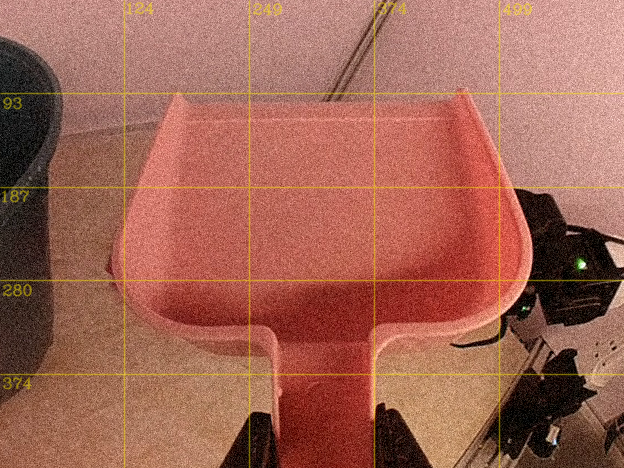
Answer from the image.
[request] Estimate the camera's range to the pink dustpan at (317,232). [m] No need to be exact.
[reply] 0.15 metres
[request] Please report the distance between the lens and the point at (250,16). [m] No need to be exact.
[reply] 0.61 metres
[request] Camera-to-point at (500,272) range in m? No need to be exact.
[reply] 0.12 metres
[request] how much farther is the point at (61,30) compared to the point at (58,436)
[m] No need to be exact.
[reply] 0.12 metres
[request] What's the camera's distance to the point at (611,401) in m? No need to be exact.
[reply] 0.62 metres
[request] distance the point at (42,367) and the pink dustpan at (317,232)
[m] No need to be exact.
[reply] 0.36 metres
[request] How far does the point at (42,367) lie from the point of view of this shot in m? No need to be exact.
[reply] 0.33 metres
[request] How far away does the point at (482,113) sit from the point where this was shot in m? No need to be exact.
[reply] 0.70 metres
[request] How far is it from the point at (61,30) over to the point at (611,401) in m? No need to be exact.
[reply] 1.19 metres
